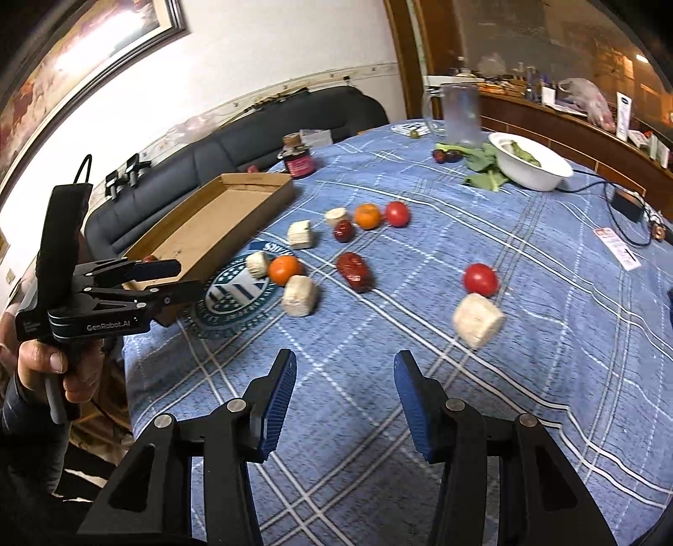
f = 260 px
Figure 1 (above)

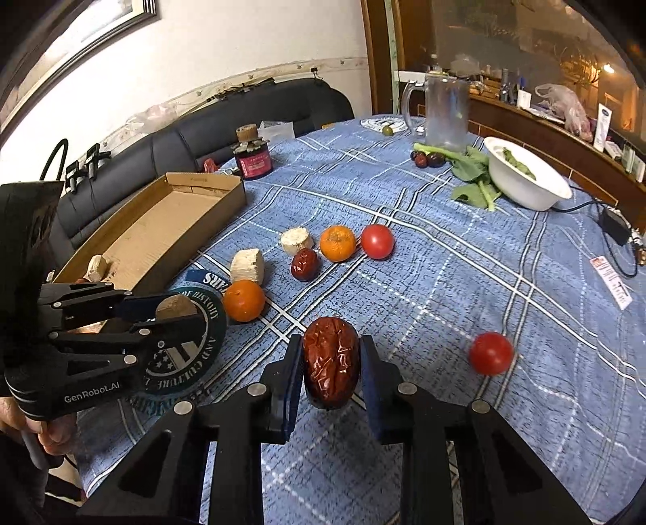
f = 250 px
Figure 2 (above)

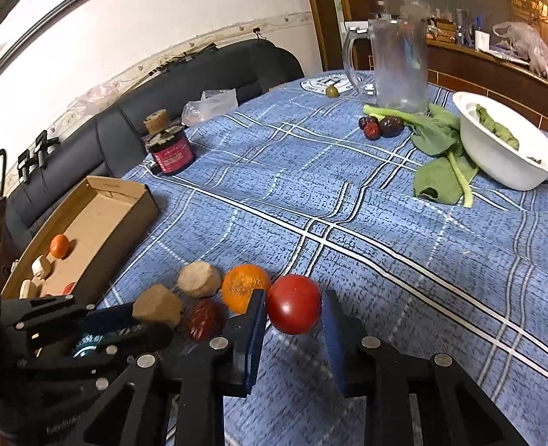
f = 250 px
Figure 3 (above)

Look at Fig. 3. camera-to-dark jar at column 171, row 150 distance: 0.30 meters.
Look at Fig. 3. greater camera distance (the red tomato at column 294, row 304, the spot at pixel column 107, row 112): The spot at pixel column 107, row 112.
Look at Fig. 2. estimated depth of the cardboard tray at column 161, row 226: 0.30 meters.
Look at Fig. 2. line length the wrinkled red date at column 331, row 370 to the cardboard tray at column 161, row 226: 0.34 meters.
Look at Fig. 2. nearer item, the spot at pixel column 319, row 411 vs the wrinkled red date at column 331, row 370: The wrinkled red date at column 331, row 370.
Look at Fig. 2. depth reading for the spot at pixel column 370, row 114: 1.42 meters.
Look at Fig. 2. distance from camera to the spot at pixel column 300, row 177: 0.34 meters.
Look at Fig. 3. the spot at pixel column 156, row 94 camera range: 0.92 meters.
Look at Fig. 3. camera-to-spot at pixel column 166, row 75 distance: 0.95 meters.
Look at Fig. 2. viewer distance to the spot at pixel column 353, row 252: 0.23 meters.
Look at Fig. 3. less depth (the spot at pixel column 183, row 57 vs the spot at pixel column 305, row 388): The spot at pixel column 305, row 388.
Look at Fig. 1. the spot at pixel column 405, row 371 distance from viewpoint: 0.10 meters.
